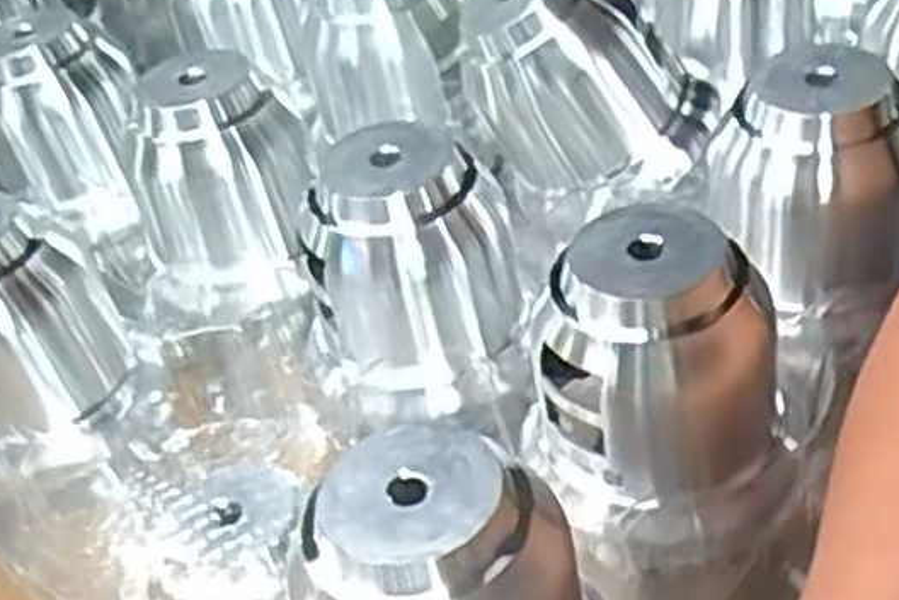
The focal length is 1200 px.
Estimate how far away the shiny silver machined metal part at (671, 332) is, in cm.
36.5
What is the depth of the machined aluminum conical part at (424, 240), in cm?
41.7
